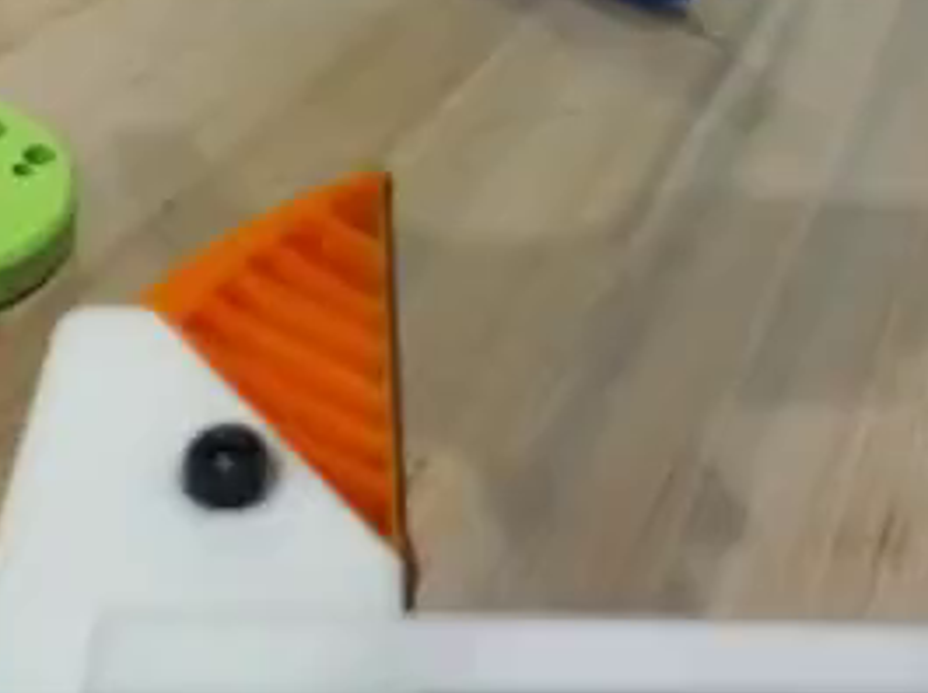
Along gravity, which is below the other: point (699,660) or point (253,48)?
point (253,48)

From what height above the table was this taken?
27.9cm

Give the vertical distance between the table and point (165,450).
18.2cm

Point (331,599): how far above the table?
18.7cm

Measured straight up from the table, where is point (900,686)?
20.4cm

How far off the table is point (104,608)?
18.4cm

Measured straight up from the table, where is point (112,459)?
18.2cm

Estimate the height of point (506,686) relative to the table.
19.8cm

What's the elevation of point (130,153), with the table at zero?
0.0cm

